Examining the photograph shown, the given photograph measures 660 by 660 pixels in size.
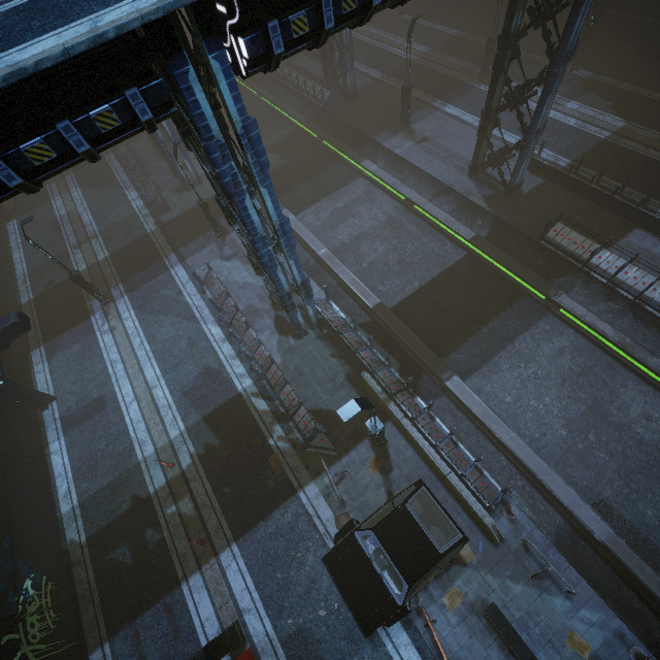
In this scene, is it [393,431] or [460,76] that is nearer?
[393,431]

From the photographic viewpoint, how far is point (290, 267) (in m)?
12.1

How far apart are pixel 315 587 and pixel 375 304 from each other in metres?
11.7

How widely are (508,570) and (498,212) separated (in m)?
16.2

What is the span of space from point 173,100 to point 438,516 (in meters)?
13.1

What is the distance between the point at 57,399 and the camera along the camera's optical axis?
16391mm

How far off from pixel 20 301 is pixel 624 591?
104 ft

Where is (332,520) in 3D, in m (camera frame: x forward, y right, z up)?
(12.01, 0.09, -6.92)

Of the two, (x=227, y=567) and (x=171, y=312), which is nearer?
(x=227, y=567)

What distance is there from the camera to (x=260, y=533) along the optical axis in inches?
479

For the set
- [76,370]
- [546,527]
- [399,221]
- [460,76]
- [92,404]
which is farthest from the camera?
[460,76]

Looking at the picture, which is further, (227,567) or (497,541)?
(227,567)

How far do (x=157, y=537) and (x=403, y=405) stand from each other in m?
10.7

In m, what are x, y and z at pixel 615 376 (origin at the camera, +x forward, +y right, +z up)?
(13.92, 12.03, -1.98)

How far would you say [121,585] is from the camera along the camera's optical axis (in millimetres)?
12039

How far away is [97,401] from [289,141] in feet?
73.8

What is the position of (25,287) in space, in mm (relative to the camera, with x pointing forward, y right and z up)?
(20891, -19291, 2709)

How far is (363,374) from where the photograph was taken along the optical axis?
44.9 feet

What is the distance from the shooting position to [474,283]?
56.4ft

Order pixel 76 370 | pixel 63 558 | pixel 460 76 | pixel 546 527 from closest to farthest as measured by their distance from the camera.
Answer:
pixel 546 527 < pixel 63 558 < pixel 76 370 < pixel 460 76

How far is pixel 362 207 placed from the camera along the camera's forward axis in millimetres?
21234

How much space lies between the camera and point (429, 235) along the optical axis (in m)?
19.2

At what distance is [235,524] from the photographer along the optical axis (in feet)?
40.8
